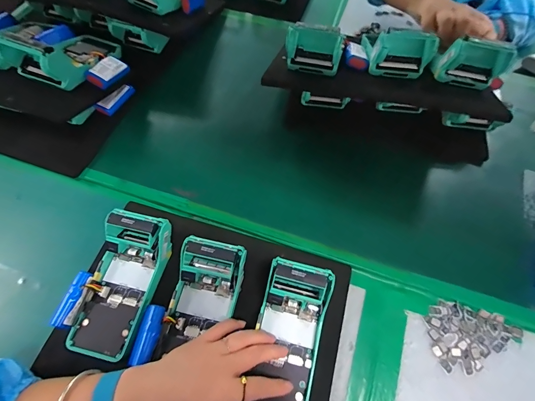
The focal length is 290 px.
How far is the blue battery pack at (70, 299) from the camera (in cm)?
35.8
